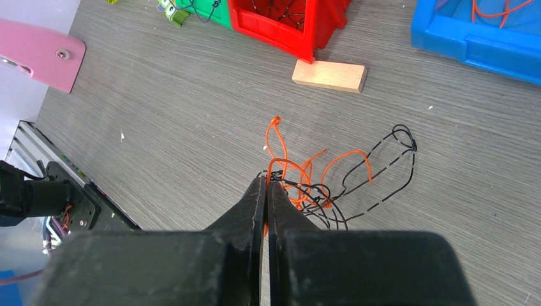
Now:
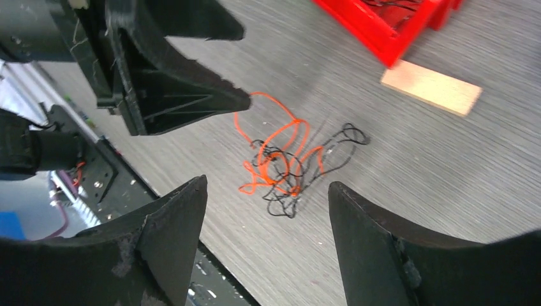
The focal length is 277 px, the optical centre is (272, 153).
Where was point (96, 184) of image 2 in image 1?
[81, 223]
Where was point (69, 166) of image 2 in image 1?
[58, 211]
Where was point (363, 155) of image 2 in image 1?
[290, 144]
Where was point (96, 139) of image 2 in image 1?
[83, 184]
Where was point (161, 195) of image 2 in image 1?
[138, 222]
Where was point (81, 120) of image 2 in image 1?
[73, 171]
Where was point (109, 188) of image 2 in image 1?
[93, 225]
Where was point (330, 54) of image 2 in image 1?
[255, 70]
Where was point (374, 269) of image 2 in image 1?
on the gripper
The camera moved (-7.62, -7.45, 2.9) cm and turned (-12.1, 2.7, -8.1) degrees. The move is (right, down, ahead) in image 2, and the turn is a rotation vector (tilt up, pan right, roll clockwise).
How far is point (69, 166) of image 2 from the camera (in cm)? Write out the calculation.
Same point in image 1: (58, 211)
Lens distortion: small
Corrected for the turn = (58, 211) rotated by (12.1, -2.7, 8.1) degrees = (37, 121)
Parallax in y = 121 - 166 = -45 px
Pixels from centre = 121 - 153 = -32 px
Depth = (focal length * move down - pixels from centre * move ahead) / parallax = (277 * (-7.45) - (-32) * 2.9) / (-45) = (-2063.65 - (-92.8)) / (-45) = -1970.85 / (-45) = 43.8 cm
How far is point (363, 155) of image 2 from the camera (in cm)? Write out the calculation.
Same point in image 1: (290, 144)
Lens distortion: small
Corrected for the turn = (290, 144) rotated by (12.1, -2.7, 8.1) degrees = (283, 86)
Parallax in x = 283 - 363 = -80 px
Pixels from centre = 283 - 272 = 11 px
Depth = (focal length * move right - pixels from centre * move ahead) / parallax = (277 * (-7.62) - 11 * 2.9) / (-80) = (-2110.74 - 31.9) / (-80) = -2142.64 / (-80) = 26.8 cm
